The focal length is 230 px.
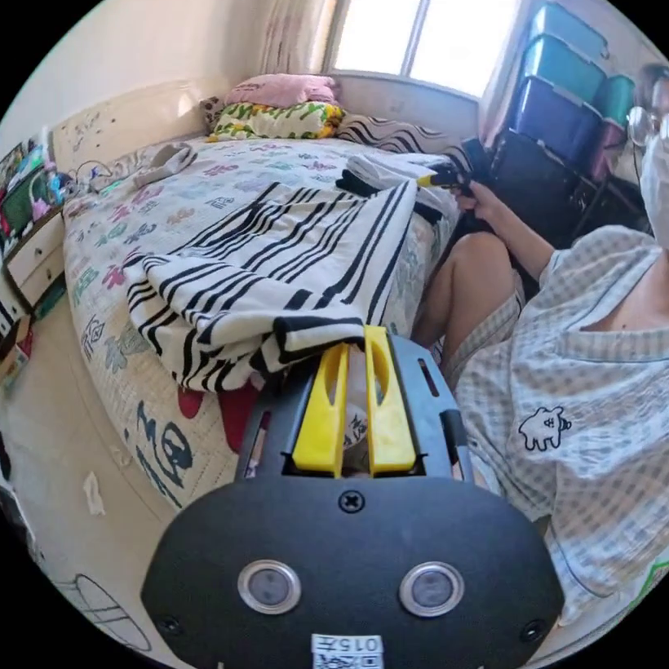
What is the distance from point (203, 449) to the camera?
17.9 centimetres

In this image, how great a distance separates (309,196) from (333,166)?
1.267ft

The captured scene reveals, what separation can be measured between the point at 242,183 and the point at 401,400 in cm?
70.8

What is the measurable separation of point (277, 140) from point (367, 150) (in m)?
0.545

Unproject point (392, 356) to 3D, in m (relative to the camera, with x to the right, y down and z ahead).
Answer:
(0.025, 0.010, 0.099)

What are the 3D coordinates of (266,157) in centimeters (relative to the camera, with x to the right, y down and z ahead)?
(-28.2, -67.1, 70.4)

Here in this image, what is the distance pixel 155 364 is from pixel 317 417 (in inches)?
9.54

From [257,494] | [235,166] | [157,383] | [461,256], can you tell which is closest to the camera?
[257,494]

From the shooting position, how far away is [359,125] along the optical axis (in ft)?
3.661

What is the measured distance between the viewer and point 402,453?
0.062 metres

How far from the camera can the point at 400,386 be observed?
84 mm

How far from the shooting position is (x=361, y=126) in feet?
3.652

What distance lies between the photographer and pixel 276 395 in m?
0.085

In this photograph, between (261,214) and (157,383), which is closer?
(157,383)

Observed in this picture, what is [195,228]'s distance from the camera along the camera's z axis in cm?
38.6

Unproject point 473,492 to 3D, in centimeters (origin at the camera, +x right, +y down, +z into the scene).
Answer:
(3.4, 4.1, 4.4)

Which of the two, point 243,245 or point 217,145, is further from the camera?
point 217,145

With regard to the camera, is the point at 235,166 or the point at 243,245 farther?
the point at 235,166

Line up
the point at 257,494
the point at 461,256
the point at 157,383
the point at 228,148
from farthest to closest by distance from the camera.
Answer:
the point at 228,148, the point at 461,256, the point at 157,383, the point at 257,494

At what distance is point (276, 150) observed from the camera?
803 millimetres

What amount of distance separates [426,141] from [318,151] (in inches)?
28.85

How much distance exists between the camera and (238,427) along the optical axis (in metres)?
0.185

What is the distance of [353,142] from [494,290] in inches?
56.30
